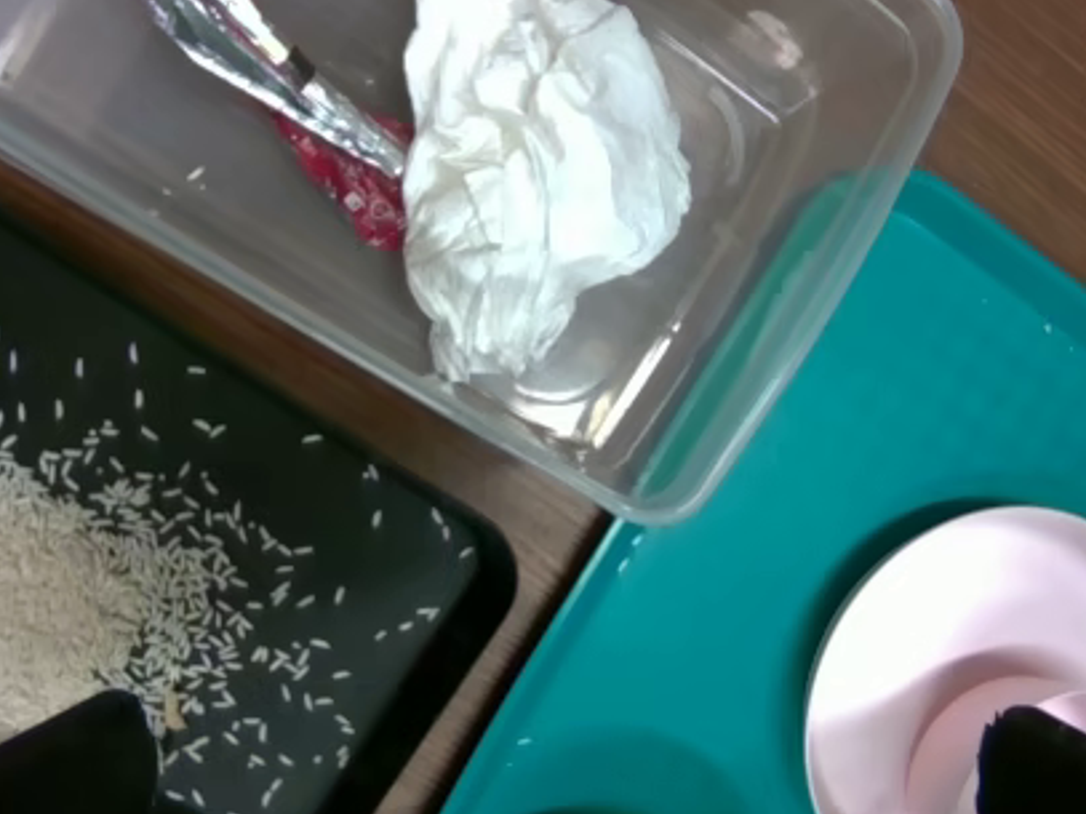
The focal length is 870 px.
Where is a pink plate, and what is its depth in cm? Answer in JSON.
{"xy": [1015, 593], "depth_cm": 38.5}
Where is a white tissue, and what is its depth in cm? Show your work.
Pixel: (548, 193)
Opposite edges: (409, 166), (687, 166)
Size in the image = 687 - 409 = 278 px
Real size ≈ 10.0 cm
Depth = focal length * real size / size in the image = 870 * 10.0 / 278 = 31.3 cm
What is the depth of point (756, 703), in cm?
37.3
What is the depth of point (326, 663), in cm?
33.6
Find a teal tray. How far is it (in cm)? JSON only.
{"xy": [980, 396], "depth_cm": 38.5}
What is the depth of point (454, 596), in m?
0.345
